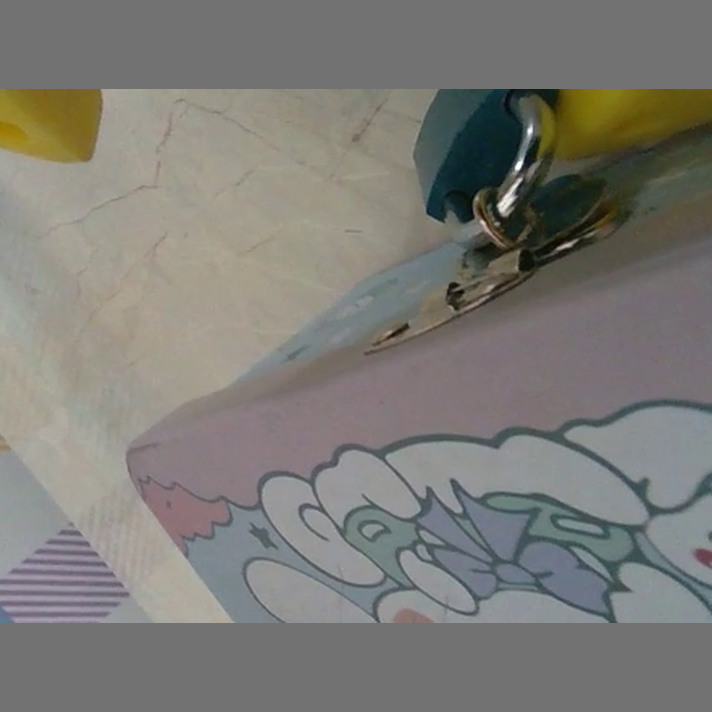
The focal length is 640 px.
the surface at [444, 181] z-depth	89 mm
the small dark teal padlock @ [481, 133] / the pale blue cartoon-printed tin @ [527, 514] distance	52 mm
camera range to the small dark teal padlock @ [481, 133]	86 mm
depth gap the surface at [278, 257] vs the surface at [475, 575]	112 mm
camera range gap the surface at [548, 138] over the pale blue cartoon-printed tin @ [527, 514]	20 mm
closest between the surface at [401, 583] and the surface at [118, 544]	the surface at [401, 583]
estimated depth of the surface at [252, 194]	171 mm
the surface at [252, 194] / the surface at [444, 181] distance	93 mm
